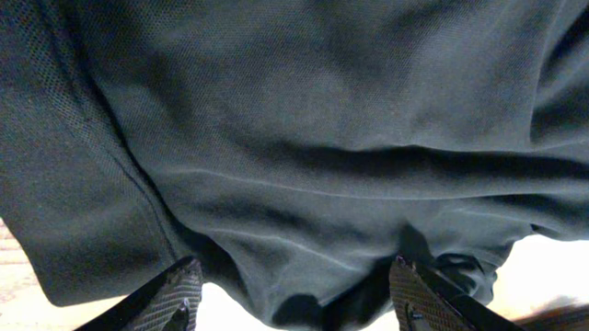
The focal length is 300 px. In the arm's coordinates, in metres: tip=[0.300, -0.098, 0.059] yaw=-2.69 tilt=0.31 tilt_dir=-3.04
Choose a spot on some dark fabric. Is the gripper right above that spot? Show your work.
Dark fabric: pixel (291, 139)
Where the gripper would land: (258, 169)
Offset right in the image ≈ 0.018 m
Offset up in the image ≈ 0.011 m
Image right, in the arm's axes = (cos(yaw), sin(yaw)) = (cos(-2.69), sin(-2.69)) = (-0.900, -0.436)
Image up, in the arm's axes = (-sin(yaw), cos(yaw)) = (0.436, -0.900)
Move = offset right * image right + offset up * image up = 0.018 * (-0.900, -0.436) + 0.011 * (0.436, -0.900) = (-0.011, -0.018) m
New position = tip + move = (0.300, -0.098) + (-0.011, -0.018) = (0.289, -0.116) m
Distance to move = sqrt((-0.011)^2 + (-0.018)^2) = 0.021 m
Lined up (within 0.02 m)? 0.021 >= 0.02, so no
